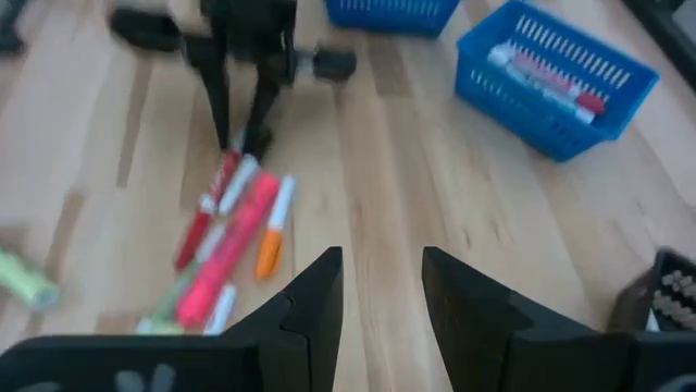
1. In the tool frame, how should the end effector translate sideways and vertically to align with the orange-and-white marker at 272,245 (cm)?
6.7 centimeters to the left, then 6.7 centimeters down
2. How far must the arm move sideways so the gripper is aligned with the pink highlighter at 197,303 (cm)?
11.0 centimeters to the left
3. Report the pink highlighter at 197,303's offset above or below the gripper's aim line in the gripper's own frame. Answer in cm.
8.9 centimeters down
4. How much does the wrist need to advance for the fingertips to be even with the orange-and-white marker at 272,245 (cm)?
13.3 centimeters
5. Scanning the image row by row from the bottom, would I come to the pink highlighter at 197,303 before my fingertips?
yes
